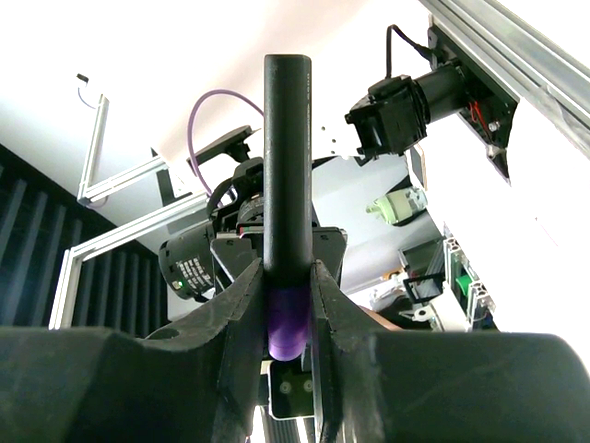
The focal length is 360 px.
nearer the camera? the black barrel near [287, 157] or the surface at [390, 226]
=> The black barrel near [287, 157].
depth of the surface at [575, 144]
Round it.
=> 31 cm.
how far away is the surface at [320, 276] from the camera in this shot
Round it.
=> 12 cm.
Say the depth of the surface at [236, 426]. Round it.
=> 8 cm.
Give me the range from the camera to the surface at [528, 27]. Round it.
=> 32 cm.
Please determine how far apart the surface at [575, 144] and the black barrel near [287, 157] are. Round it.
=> 32 cm.
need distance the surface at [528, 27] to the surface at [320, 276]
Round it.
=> 34 cm.
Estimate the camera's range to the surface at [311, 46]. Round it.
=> 69 cm.
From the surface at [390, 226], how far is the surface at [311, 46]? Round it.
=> 235 cm.
